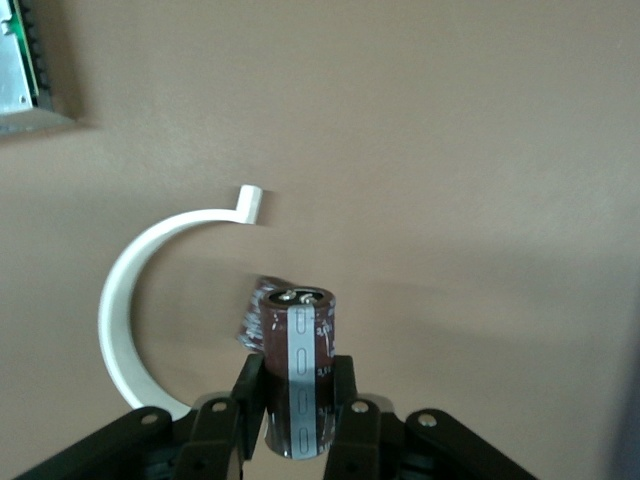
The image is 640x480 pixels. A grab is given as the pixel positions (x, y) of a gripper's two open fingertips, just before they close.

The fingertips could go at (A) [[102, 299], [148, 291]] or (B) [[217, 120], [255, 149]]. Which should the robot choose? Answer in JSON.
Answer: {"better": "A", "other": "misses"}

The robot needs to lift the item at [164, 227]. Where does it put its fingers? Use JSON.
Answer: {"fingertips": [[112, 259], [157, 278]]}

